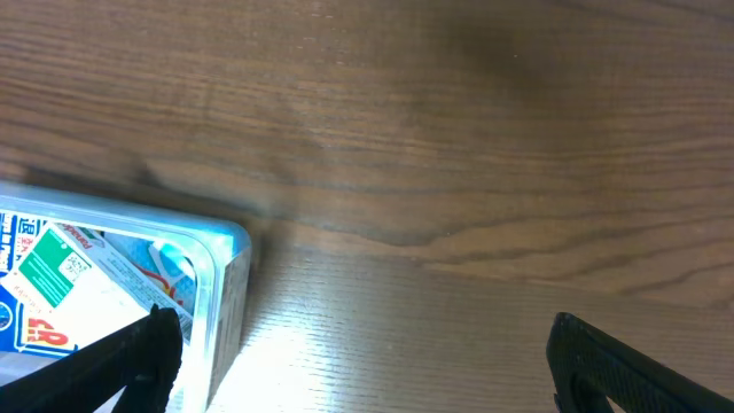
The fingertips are 17.3 cm off the table.
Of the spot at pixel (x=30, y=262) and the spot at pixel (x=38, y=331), the spot at pixel (x=30, y=262) is higher.
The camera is 26.5 cm above the table.
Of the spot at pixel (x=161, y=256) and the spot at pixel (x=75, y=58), the spot at pixel (x=75, y=58) is lower.
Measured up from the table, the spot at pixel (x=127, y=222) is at 6.7 cm.
